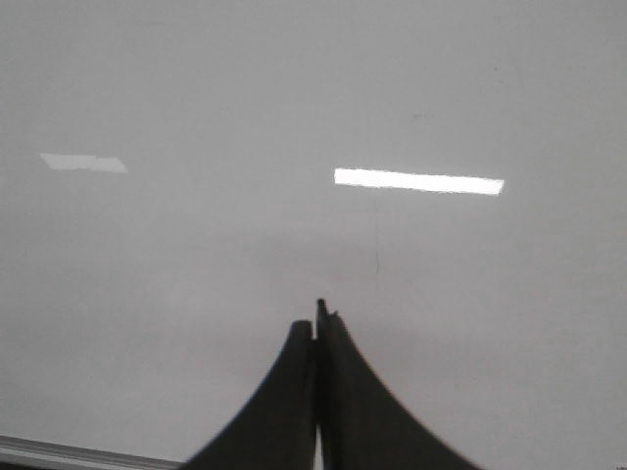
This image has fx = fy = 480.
Q: What is the depth value of the point at (116, 101), in cm? Use a full sentence.
A: The distance between the camera and the point at (116, 101) comes out to 33.7 centimetres.
Q: From the camera, how far is the point at (481, 446), in cm? Use a full sentence.
A: The distance between the camera and the point at (481, 446) comes out to 30.9 centimetres.
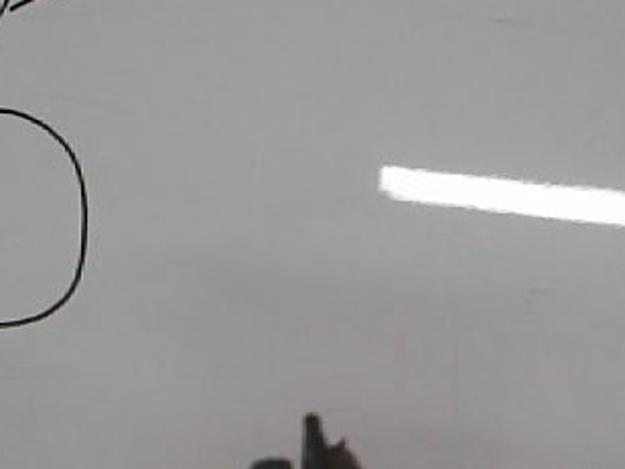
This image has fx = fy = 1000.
Q: What is the depth value of the point at (149, 386), in cm? Use a full sentence.
A: The distance between the camera and the point at (149, 386) comes out to 39.9 centimetres.
Q: From the camera, how far is the point at (567, 248), in cm? Use a full sentence.
A: The distance between the camera and the point at (567, 248) comes out to 37.7 centimetres.
